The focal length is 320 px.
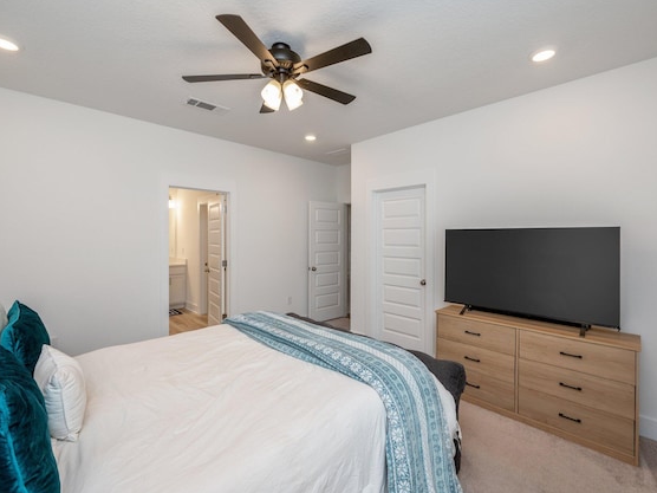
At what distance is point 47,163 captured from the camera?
298cm

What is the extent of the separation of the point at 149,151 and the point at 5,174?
120 centimetres

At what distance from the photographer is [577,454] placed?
7.07 ft

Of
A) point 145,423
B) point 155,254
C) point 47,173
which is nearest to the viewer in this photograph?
point 145,423

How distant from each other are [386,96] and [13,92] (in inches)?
130

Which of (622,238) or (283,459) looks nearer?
(283,459)

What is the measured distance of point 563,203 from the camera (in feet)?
8.79

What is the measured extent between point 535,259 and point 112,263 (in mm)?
3981

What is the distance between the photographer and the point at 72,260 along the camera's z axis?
3.10 metres

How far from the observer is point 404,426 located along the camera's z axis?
1.47 m

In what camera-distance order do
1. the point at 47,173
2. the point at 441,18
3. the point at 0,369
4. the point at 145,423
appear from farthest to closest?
the point at 47,173, the point at 441,18, the point at 145,423, the point at 0,369

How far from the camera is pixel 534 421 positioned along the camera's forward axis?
2453mm

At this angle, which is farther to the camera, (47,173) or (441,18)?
(47,173)

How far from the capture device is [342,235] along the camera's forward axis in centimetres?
555

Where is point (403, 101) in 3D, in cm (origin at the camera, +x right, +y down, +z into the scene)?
(70, -135, 296)

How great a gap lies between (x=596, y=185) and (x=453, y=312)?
1527 millimetres

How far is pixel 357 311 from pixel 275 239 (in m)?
1.57

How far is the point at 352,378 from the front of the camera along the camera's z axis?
1.63 meters

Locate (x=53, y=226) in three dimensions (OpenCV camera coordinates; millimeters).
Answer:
(-2577, -189, 3007)

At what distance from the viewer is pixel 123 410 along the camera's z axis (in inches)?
54.6

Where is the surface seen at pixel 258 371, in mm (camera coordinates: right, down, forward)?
(-387, 689, 1764)

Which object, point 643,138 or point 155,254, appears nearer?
point 643,138

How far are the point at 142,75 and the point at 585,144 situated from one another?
11.7 ft
